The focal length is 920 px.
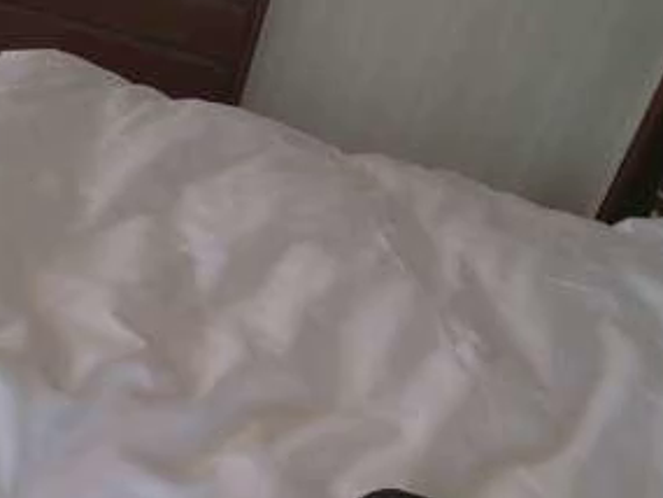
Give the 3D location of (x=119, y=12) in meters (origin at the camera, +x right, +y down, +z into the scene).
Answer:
(-0.617, -0.681, 2.695)

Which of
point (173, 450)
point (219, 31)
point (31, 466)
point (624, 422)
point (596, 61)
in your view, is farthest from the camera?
point (596, 61)

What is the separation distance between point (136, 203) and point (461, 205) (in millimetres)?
538

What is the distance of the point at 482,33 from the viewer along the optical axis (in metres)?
3.424

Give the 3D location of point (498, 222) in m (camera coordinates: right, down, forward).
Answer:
(0.214, -0.031, 1.239)

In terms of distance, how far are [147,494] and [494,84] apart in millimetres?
3202

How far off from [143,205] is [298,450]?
393 millimetres

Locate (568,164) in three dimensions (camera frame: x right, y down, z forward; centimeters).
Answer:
(88.5, -30.9, 366.5)

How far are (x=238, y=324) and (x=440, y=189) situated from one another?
2.260 feet

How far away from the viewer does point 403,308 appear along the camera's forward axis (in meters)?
0.799

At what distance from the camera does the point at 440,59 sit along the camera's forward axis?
11.244 feet

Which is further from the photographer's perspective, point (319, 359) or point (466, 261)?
point (466, 261)

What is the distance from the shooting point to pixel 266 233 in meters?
0.877

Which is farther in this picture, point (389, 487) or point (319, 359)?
point (319, 359)

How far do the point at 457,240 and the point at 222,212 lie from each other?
31.7 cm

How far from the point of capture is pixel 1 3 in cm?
261.0

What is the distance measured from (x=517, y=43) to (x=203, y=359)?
3062mm

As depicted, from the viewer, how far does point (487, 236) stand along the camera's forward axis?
113.2 cm

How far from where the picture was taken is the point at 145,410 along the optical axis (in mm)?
505

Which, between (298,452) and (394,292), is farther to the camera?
(394,292)

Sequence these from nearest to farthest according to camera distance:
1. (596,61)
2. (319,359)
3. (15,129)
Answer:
(319,359)
(15,129)
(596,61)

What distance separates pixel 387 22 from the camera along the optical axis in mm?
3343

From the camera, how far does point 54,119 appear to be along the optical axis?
1.009 m
